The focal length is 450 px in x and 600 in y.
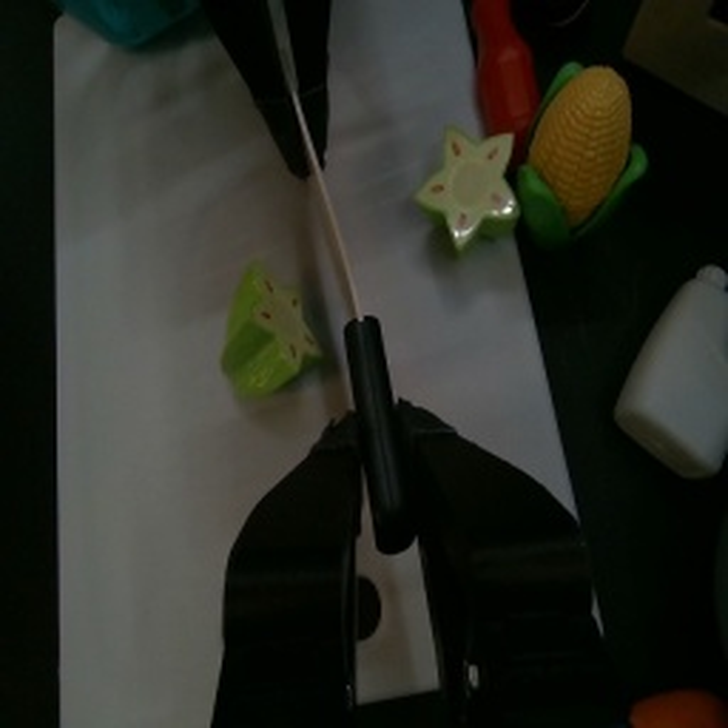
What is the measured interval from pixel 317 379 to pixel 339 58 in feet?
0.523

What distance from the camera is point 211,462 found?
24.8 cm

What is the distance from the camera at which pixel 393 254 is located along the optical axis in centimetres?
25.4

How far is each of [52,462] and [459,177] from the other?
266mm

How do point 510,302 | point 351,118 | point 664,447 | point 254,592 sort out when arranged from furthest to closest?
1. point 351,118
2. point 510,302
3. point 664,447
4. point 254,592

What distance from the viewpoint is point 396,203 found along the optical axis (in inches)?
10.21

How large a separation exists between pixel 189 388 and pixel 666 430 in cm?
24.3

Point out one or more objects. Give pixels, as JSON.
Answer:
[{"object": "knife", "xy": [331, 251]}]

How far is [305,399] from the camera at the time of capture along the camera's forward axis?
246 millimetres

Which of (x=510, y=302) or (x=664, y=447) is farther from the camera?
(x=510, y=302)

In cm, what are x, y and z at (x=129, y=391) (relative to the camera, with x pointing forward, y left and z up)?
(26.7, 14.2, -1.3)

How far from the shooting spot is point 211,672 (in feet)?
0.737

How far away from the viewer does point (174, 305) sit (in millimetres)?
273

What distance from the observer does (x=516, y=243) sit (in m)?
0.244

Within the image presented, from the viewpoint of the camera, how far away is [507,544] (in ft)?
0.237

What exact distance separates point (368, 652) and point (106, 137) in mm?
305

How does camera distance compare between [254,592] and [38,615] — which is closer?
[254,592]

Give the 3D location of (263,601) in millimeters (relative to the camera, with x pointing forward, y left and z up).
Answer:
(70, 16, -28)
